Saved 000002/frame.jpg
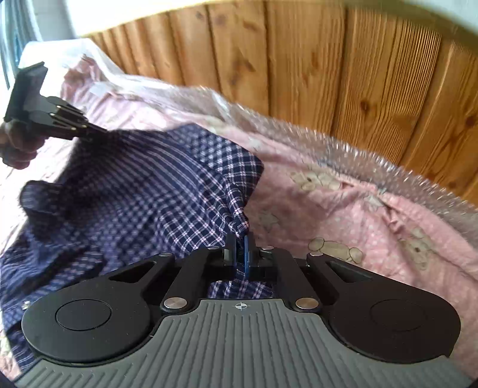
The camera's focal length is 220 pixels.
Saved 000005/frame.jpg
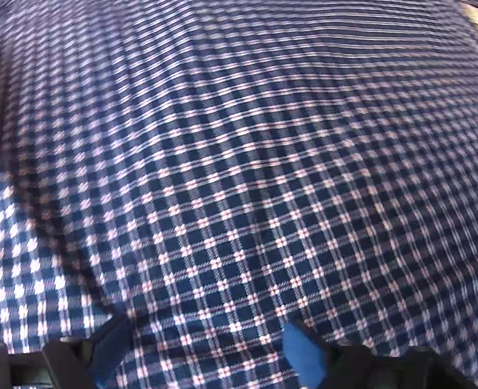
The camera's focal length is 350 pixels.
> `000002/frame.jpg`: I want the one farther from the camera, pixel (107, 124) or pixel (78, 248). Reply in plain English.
When pixel (107, 124) and pixel (78, 248) are compared by camera distance, the farther is pixel (107, 124).
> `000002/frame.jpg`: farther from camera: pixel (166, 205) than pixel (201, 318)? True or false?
True
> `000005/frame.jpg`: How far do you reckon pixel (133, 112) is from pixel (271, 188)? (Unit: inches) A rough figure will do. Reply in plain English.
Measured in 3D, the distance from pixel (133, 112) to pixel (271, 188) is 4 inches.
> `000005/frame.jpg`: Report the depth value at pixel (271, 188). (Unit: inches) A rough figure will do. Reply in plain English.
The distance between the camera and pixel (271, 188) comes out to 8 inches.
